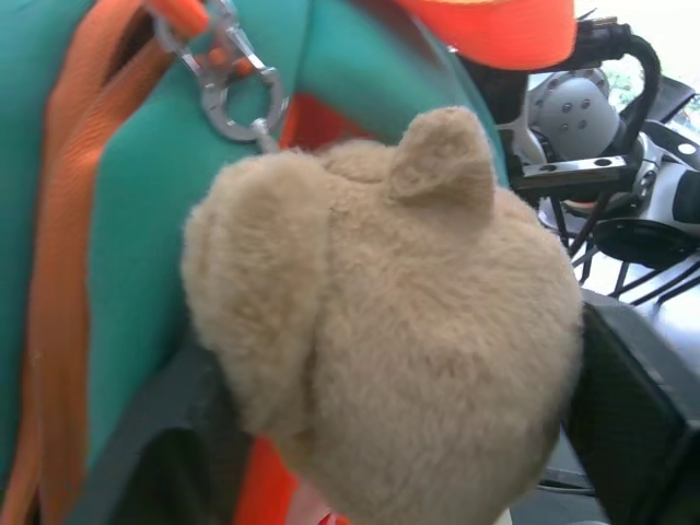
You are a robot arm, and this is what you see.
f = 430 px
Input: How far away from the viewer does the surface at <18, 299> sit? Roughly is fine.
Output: ~3 in
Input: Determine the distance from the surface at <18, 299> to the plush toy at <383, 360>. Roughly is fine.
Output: ~3 in
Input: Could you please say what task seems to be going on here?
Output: The gripper seems to be reaching around or grasping a tan, furry plush toy.
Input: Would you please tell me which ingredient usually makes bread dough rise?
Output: Yeast.
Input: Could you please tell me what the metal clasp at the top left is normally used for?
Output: It is normally used to clip or hang one thing onto another.
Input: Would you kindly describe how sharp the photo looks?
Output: Slightly blurry and soft.
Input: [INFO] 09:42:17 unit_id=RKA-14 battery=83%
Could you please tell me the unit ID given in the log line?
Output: The unit ID is RKA-14.
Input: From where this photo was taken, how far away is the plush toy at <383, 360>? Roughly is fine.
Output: ~3 in
